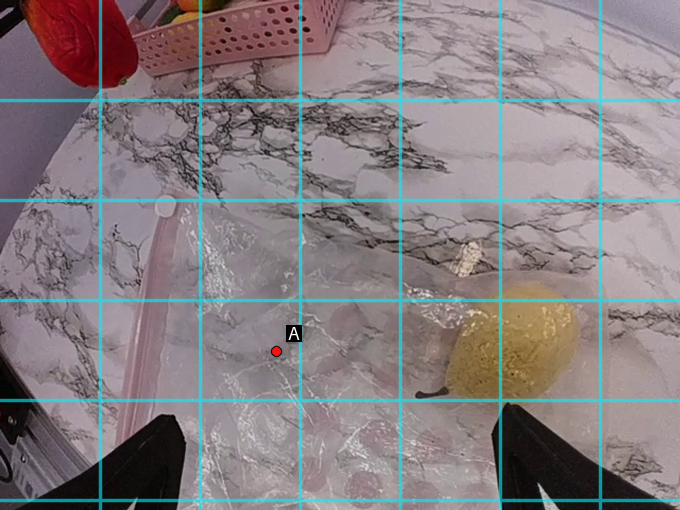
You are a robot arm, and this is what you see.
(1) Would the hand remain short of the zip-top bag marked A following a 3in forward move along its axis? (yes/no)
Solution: Yes.
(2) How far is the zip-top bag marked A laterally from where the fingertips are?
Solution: Left 1.7in.
